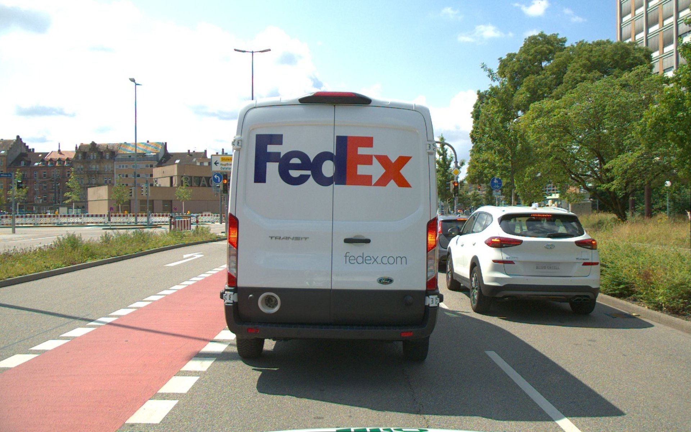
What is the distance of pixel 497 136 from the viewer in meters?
19.6

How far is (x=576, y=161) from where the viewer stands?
31996 millimetres

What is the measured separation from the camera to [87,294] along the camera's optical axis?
33.9 feet

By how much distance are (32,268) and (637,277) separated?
39.1ft

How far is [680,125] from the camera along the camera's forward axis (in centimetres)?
1735

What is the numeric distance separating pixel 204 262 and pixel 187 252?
390 centimetres

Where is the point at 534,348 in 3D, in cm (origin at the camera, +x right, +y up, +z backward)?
(213, -150, -674)

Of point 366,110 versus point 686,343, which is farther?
point 686,343

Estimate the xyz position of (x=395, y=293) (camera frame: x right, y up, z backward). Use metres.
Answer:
(0.39, -0.68, -5.09)

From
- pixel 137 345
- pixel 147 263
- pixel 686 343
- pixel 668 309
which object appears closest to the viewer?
pixel 137 345

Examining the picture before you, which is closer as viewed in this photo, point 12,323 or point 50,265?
point 12,323

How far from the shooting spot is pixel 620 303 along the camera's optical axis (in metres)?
9.94

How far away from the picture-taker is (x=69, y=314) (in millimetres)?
8326

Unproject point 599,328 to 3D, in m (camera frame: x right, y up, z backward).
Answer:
(3.40, -1.52, -7.95)

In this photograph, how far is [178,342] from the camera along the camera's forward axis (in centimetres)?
681

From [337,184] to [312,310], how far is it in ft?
3.58

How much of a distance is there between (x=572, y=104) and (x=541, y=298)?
25336 mm

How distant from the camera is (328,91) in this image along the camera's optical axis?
523 cm

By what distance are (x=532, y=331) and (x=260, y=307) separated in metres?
4.18

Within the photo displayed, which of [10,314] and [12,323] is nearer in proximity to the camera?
[12,323]

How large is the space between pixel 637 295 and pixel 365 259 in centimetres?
709

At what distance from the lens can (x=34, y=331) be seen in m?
7.35

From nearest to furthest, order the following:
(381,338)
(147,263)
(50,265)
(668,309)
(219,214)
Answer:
(381,338) < (668,309) < (50,265) < (147,263) < (219,214)
